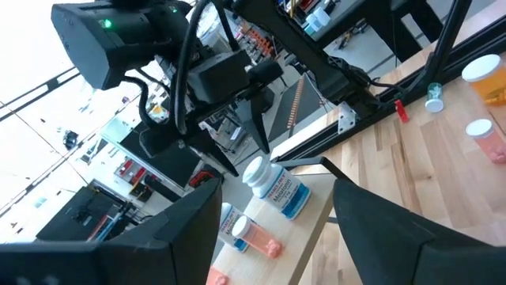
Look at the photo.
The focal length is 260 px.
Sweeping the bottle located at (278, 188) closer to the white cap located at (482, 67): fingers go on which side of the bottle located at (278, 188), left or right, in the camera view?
Left.
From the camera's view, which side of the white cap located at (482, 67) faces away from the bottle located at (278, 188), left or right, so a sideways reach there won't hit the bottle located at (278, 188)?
Right.
